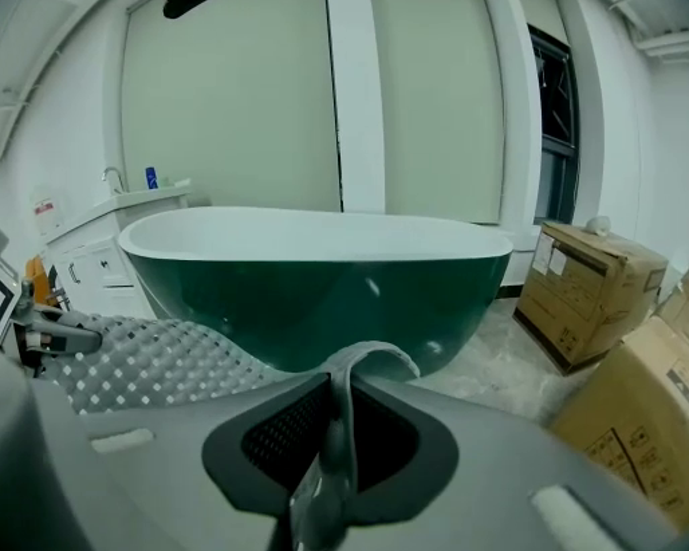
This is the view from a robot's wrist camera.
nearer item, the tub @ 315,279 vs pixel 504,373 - The tub @ 315,279
